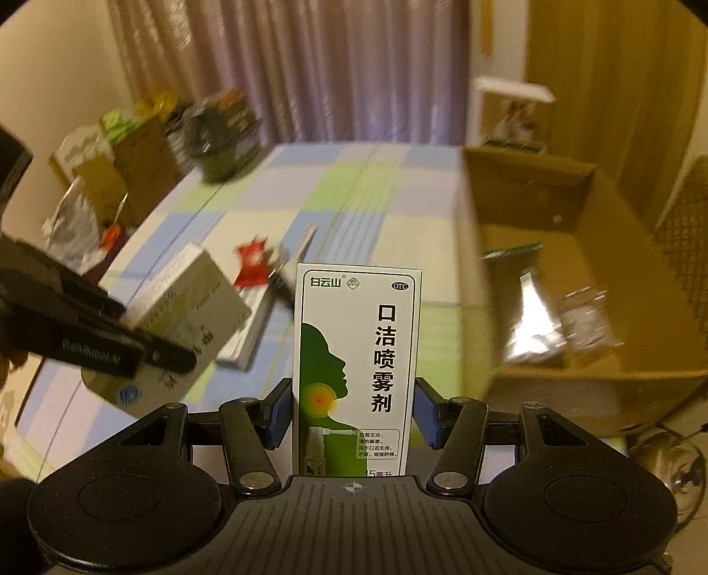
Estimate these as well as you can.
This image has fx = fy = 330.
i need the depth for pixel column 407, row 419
12.9 centimeters
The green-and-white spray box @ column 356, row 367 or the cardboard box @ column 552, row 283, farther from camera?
the cardboard box
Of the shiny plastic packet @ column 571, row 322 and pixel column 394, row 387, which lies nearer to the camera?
pixel column 394, row 387
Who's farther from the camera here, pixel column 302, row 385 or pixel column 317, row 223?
pixel column 317, row 223
